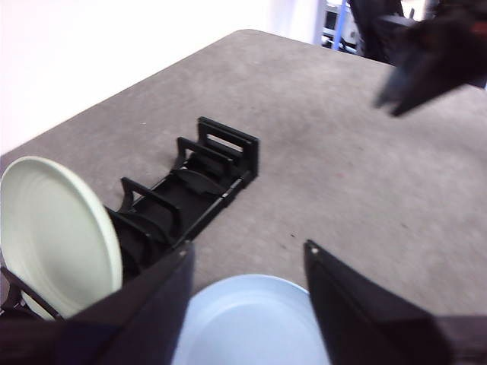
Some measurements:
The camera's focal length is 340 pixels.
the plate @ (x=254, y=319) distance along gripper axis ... 210 millimetres
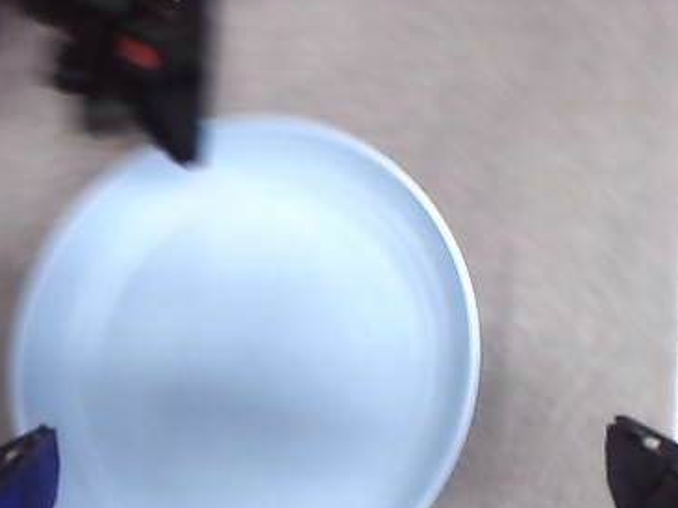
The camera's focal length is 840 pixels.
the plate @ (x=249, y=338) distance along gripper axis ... 219 millimetres
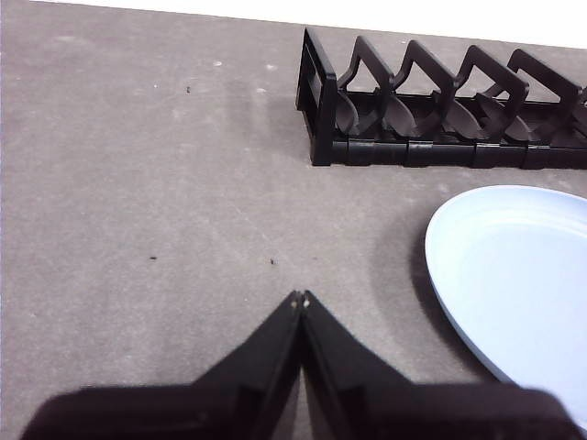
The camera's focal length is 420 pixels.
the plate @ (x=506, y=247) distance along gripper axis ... 158 millimetres
